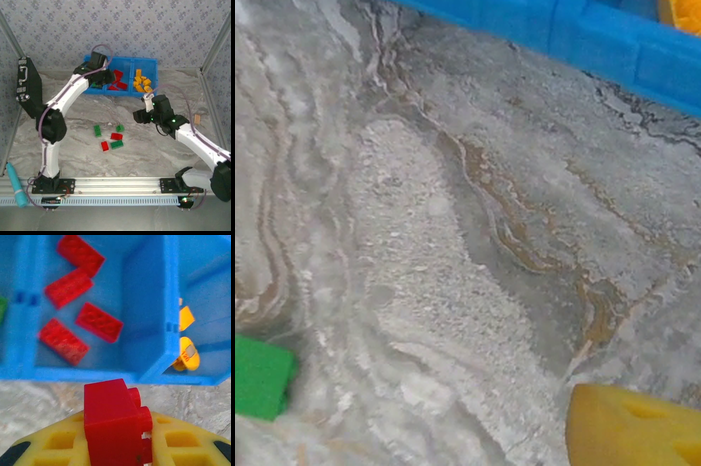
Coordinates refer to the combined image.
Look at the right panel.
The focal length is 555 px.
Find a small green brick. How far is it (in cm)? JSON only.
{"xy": [249, 375], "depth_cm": 24.1}
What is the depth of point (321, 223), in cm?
29.3
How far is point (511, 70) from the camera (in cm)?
31.4
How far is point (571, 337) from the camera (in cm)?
24.9
